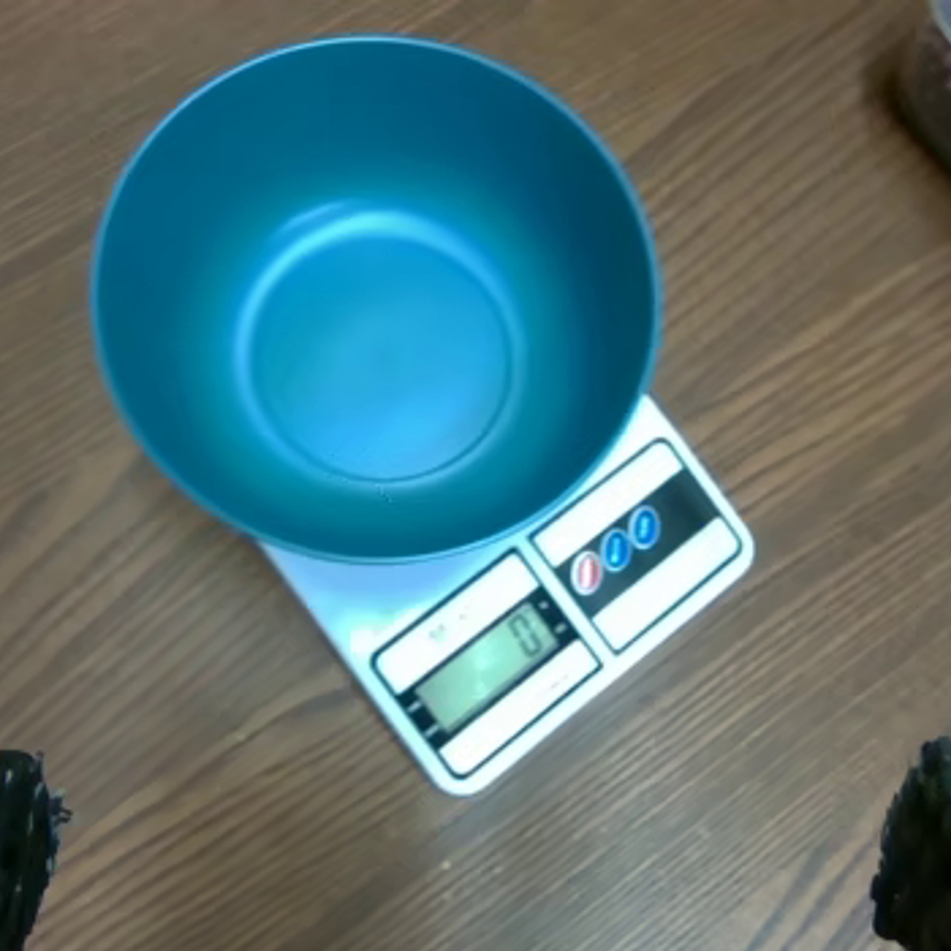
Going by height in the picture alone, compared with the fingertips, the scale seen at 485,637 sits higher.
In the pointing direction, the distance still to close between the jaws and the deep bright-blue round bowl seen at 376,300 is 0.254 meters.
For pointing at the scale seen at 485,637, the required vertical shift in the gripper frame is down.
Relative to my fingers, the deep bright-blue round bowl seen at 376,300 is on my left.
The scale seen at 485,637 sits 0.226 meters from the gripper's fingertips.
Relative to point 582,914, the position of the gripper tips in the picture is higher.
